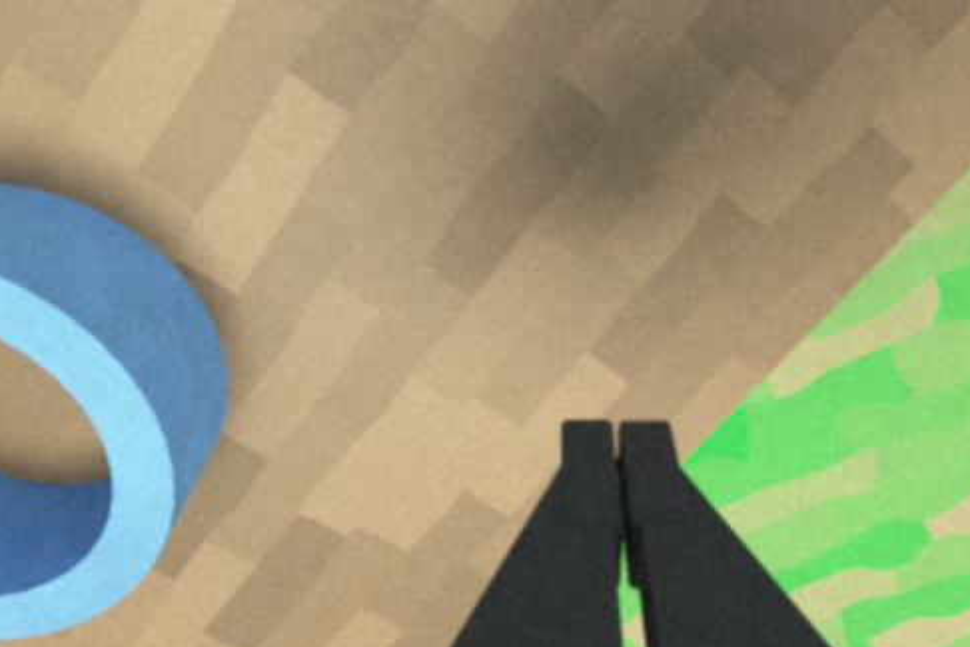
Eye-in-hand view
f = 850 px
How far must the jaws travel forward to reach the level of the roll of tape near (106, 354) in mm? Don't use digits. -> twenty-seven millimetres
Exercise: find the lateral displacement from the fingertips to pixel (805, 266). Give it in mm. Don't use digits. -> right: fifty-seven millimetres
Which way is the roll of tape from the gripper, left or right? -> left
What's the camera's distance to pixel (805, 266) in mm? Don't use digits. -> two hundred thirty-four millimetres
